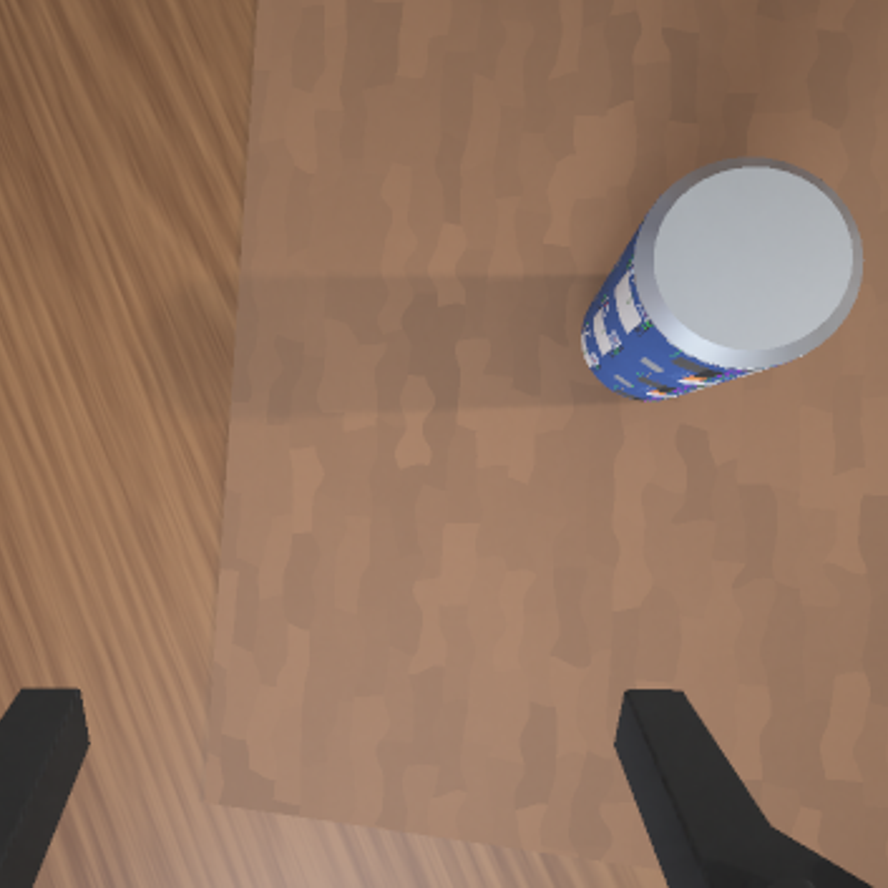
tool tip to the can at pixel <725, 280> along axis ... 107 mm
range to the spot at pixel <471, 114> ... 336 mm
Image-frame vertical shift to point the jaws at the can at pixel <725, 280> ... up
